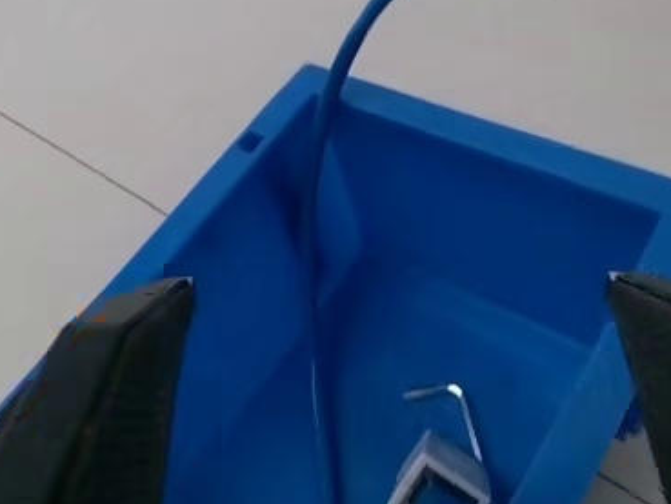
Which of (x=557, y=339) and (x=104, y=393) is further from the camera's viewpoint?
(x=557, y=339)

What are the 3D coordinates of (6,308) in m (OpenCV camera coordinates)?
(-0.136, 0.023, 0.296)

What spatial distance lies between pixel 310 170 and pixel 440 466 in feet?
0.30

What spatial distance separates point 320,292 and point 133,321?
16.6 cm

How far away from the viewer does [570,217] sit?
0.589 feet

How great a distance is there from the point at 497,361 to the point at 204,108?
192mm

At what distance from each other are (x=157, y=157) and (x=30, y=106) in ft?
0.30

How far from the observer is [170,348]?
90 mm

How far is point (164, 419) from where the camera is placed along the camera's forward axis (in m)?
0.09

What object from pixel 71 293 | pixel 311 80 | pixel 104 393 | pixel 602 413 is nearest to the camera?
pixel 104 393

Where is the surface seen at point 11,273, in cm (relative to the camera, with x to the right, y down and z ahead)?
(-13.8, 0.9, 30.7)

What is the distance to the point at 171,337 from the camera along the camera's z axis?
3.59 inches

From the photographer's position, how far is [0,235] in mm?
321

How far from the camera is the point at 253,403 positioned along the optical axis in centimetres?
23.1

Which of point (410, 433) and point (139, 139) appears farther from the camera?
point (139, 139)

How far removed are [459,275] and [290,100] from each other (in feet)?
0.26

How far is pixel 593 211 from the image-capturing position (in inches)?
6.79

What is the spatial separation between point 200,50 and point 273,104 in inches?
7.11

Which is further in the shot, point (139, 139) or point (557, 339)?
point (139, 139)

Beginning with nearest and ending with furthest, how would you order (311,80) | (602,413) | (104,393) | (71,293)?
1. (104,393)
2. (602,413)
3. (311,80)
4. (71,293)

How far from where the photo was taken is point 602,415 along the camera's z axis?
0.459 feet

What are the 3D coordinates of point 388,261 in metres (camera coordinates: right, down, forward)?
(0.018, 0.003, 0.249)

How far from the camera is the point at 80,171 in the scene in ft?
1.09
